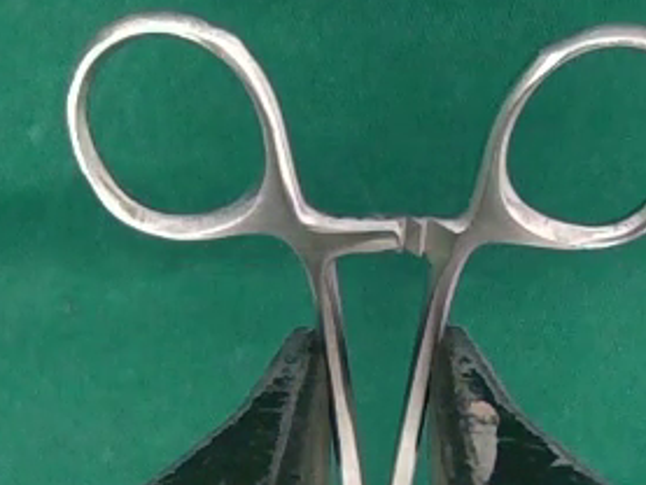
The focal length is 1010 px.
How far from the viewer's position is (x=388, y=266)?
167 mm

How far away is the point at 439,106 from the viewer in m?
0.166

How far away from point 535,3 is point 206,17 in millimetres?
54

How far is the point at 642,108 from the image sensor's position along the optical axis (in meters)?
0.174

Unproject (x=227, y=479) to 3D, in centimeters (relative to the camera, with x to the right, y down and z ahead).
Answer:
(-0.8, 2.1, 9.1)

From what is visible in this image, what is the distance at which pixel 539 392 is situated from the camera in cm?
19.6

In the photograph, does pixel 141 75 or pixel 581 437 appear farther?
pixel 581 437

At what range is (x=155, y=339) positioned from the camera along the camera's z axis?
170 mm

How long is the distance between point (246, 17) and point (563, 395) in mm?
99

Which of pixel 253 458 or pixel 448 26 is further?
pixel 448 26

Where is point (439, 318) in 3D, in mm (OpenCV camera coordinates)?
(16, 11, 140)

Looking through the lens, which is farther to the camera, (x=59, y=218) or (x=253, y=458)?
(x=59, y=218)

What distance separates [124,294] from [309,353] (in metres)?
0.047

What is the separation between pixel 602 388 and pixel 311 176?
7.9cm

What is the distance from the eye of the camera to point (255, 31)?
15.4 cm

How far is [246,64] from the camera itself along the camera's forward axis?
0.138m

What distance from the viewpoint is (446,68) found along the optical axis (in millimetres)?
164

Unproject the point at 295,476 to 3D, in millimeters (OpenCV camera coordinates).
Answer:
(-2, 21, 92)

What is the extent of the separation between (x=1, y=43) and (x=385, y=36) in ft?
0.188

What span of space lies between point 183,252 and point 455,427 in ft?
0.240

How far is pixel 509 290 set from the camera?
0.602 feet

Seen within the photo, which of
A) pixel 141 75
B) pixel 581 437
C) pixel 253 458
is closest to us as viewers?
pixel 253 458

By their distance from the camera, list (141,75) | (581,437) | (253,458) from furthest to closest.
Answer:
(581,437) → (141,75) → (253,458)
